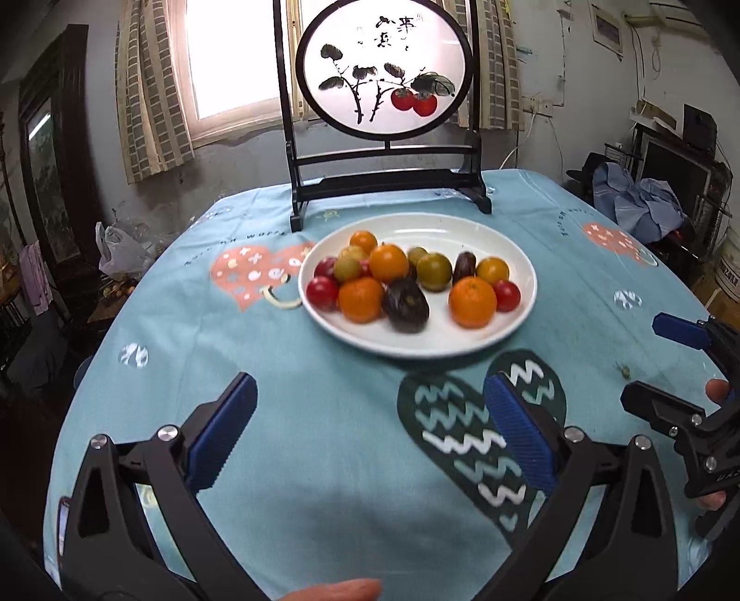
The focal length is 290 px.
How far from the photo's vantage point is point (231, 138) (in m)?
0.919

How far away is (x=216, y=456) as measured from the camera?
0.069 meters

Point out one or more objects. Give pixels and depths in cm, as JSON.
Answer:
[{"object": "white plate", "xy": [444, 337], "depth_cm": 24.9}, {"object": "round painted screen", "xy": [386, 69], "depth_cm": 37.0}]

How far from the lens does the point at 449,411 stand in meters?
0.196

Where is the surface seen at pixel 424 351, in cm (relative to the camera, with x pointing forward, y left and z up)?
(20.3, -4.0, -4.3)

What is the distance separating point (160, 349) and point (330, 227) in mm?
302

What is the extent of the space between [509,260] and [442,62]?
1.163ft

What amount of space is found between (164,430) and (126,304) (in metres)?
0.377

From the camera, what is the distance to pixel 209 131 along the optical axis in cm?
90.0

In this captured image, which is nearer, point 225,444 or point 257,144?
point 225,444

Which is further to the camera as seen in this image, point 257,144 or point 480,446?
point 257,144

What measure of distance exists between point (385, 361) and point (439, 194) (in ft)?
1.420

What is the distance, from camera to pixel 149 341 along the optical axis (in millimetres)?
255

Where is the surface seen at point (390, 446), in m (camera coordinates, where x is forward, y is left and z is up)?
(0.180, -0.014, -0.108)

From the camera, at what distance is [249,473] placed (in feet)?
0.530

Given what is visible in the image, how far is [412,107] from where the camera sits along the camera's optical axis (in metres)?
0.411

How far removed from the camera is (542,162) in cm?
105.5
